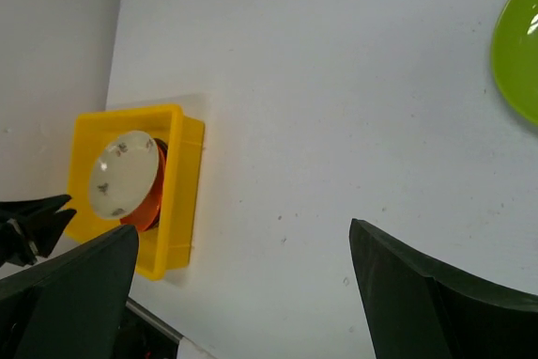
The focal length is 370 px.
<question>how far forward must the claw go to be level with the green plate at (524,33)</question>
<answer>180 mm</answer>
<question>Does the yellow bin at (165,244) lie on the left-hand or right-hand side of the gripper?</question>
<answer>Left</answer>
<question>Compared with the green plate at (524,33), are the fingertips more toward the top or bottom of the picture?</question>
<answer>Bottom</answer>
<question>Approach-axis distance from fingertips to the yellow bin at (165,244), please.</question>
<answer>175 mm</answer>
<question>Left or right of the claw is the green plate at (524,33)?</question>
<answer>Right</answer>
